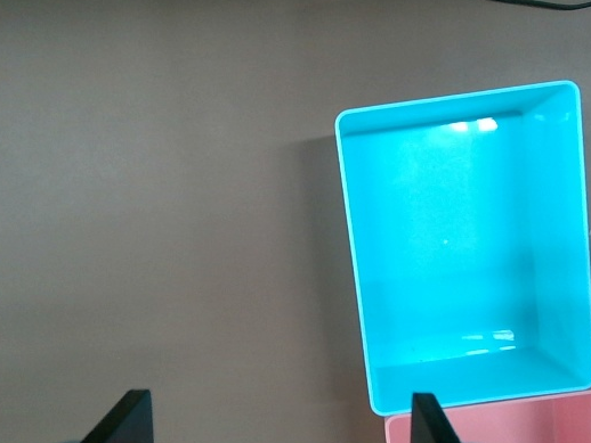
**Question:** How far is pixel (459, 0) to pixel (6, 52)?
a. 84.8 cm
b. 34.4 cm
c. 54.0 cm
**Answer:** c

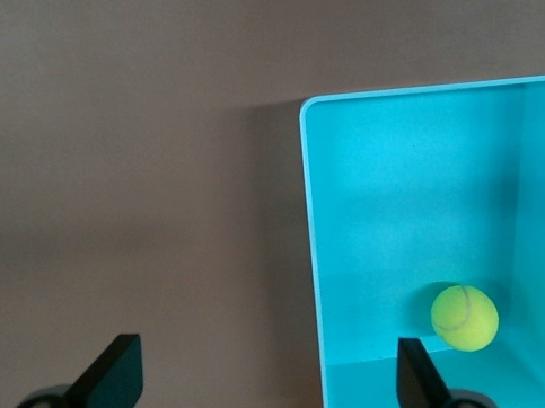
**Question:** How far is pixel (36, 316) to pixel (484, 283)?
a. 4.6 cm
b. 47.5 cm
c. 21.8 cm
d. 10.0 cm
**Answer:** b

